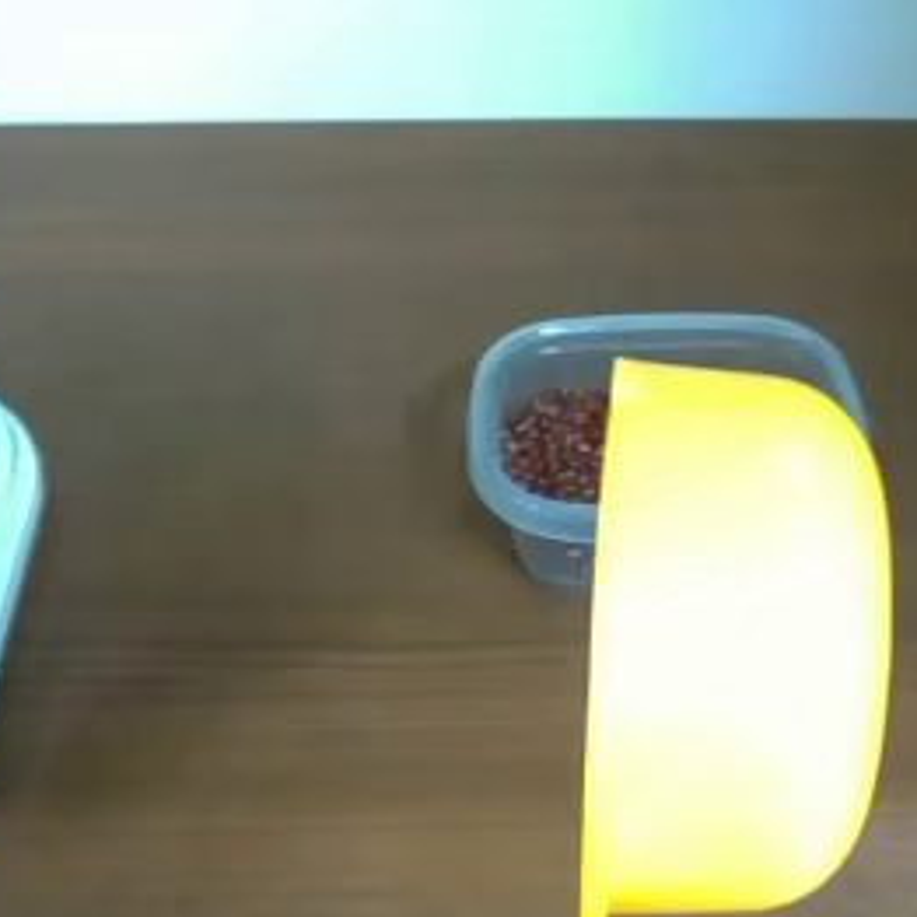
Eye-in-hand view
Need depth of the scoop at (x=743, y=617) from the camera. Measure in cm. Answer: 10.2cm
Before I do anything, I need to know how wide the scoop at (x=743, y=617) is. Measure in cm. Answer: 2.7cm
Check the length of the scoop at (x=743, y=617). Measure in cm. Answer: 5.4cm
